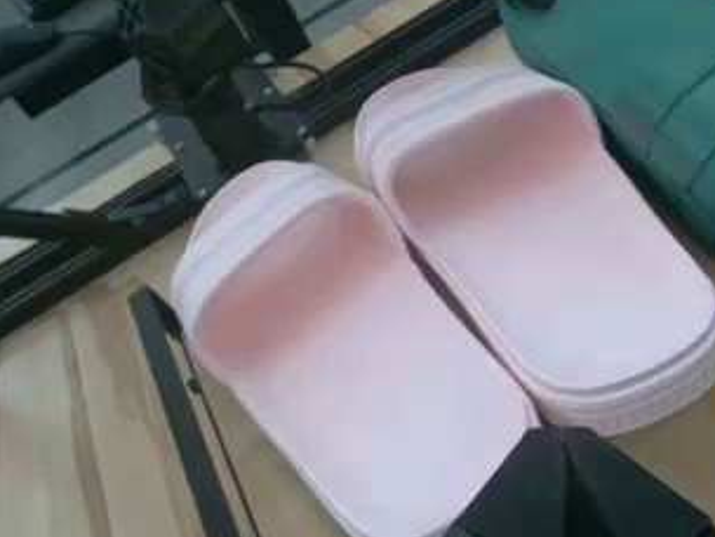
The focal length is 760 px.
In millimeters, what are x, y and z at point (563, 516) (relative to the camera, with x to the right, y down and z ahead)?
(21, 25, 74)

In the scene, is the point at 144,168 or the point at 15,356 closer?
the point at 15,356

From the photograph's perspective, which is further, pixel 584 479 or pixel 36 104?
pixel 36 104

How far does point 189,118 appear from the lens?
73.6cm

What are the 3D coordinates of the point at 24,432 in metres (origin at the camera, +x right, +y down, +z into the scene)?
(-0.261, 0.132, 0.653)

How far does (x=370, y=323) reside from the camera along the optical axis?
305 mm

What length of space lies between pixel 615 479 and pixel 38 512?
0.583 metres

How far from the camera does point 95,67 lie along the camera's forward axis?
106.6 cm

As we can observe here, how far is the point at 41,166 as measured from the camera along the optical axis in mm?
3035

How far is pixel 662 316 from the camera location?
0.246 m

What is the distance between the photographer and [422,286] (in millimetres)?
305

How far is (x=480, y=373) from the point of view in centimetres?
26.2

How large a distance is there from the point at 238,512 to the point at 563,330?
131 millimetres

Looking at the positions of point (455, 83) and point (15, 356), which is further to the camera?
point (15, 356)

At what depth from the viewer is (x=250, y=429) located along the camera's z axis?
0.333m

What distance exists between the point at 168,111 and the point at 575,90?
1.669ft

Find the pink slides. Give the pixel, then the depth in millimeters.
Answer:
(544,250), 294 millimeters

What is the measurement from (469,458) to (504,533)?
17.6 centimetres
